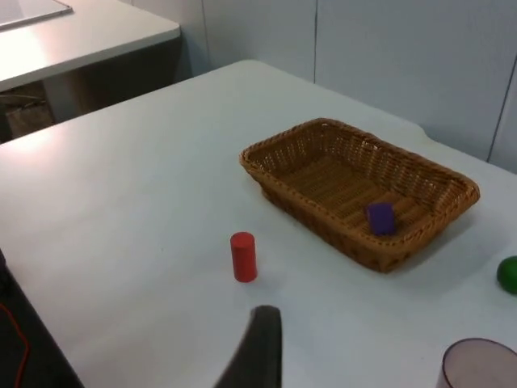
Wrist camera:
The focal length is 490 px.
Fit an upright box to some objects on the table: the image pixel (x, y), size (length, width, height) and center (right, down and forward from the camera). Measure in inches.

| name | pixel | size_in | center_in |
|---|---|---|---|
| red cylinder | [242, 243] | [1.1, 0.8, 2.4] | [-0.7, 3.1, 23.4] |

